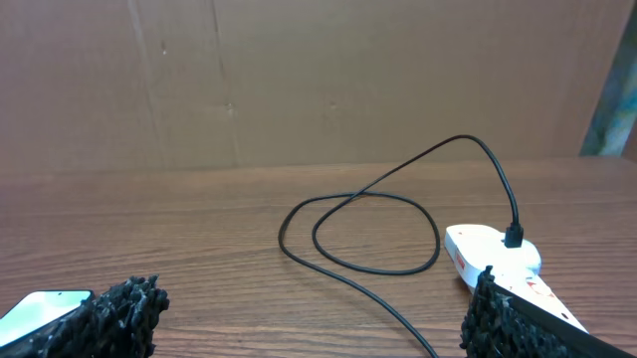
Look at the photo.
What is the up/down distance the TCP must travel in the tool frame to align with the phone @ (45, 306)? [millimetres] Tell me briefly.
Jog 183 millimeters down.
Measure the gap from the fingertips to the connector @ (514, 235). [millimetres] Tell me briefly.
It measures 268 millimeters.
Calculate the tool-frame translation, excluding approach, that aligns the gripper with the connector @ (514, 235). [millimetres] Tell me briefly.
Go 179 millimeters right and 98 millimeters down.
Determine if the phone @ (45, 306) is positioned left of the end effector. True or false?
true
